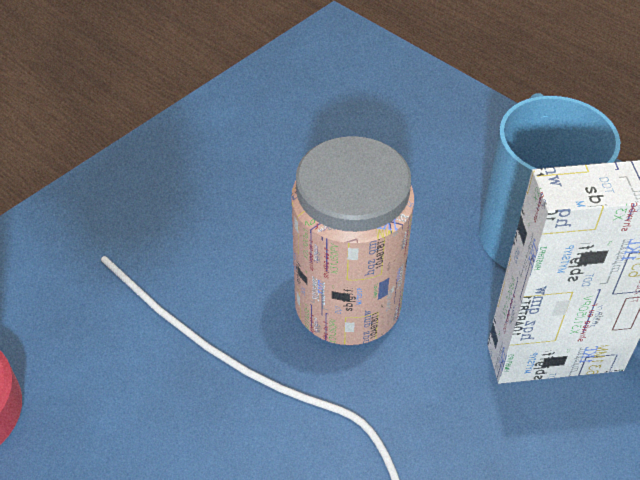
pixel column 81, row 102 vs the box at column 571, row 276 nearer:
The box at column 571, row 276.
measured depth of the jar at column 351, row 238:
22.1 inches.
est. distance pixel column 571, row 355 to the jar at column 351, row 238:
7.1 inches.
